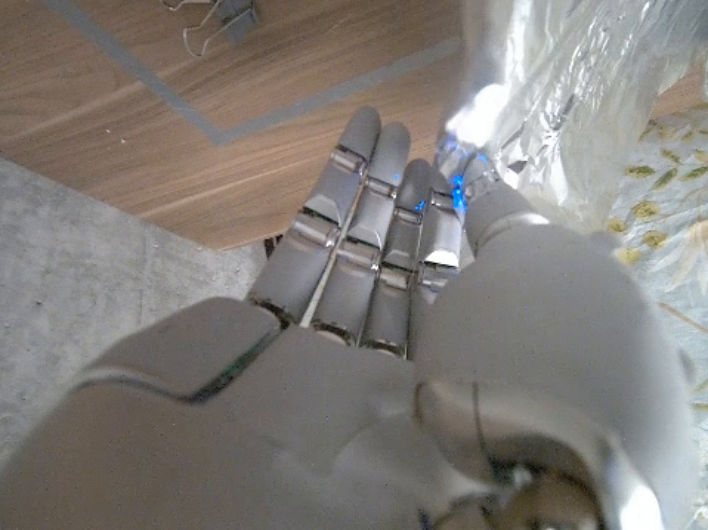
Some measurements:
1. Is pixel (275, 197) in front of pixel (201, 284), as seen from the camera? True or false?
True.
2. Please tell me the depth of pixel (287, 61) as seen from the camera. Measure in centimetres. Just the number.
36.0
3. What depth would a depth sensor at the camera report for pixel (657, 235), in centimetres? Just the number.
40.3
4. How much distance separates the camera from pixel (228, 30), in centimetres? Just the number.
30.2
